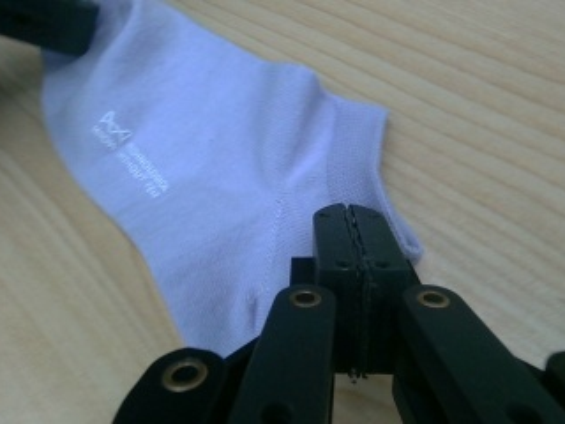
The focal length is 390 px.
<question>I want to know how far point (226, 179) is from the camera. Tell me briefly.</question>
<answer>The picture puts point (226, 179) at a depth of 4.4in.</answer>
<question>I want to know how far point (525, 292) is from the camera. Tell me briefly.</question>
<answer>The picture puts point (525, 292) at a depth of 3.9in.</answer>
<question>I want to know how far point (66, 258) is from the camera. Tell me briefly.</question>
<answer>The picture puts point (66, 258) at a depth of 5.3in.</answer>
